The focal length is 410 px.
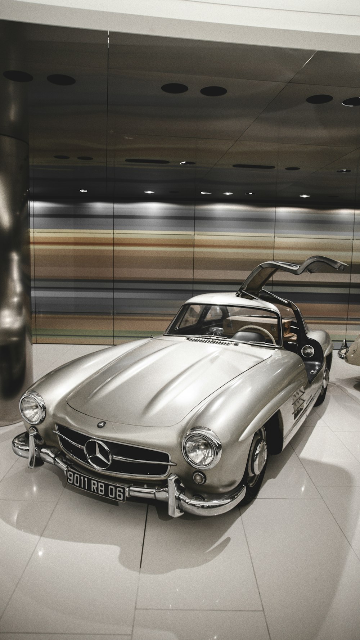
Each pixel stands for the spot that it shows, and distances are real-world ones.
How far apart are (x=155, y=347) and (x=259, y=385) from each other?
1227mm

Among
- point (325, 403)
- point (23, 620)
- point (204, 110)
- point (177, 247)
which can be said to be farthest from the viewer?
point (177, 247)

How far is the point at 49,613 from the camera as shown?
75.9 inches

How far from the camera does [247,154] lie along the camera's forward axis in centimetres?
543

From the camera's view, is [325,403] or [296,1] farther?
[325,403]

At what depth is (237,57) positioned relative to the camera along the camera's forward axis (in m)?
2.91

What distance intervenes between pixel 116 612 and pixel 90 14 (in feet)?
11.1

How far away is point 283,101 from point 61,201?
6.06 meters

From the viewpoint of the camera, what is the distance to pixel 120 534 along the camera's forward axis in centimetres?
252

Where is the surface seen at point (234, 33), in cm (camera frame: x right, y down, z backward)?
(36, -191, -274)

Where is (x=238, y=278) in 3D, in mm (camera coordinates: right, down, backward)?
(1270, -908, -9000)

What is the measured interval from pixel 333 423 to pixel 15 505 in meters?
3.28

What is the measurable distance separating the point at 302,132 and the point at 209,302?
2162 millimetres

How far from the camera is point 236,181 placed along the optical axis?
7.16m

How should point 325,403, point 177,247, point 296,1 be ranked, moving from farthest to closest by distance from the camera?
point 177,247, point 325,403, point 296,1

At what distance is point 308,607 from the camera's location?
6.59 ft

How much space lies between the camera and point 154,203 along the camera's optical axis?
8.66m

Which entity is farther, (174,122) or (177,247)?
(177,247)

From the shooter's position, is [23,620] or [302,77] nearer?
[23,620]

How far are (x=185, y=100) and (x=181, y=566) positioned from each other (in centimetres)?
358

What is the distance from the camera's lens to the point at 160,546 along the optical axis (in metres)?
2.43

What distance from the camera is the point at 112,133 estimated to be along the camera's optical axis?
15.5ft

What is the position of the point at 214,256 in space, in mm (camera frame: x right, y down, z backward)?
(743, -1365, -8898)
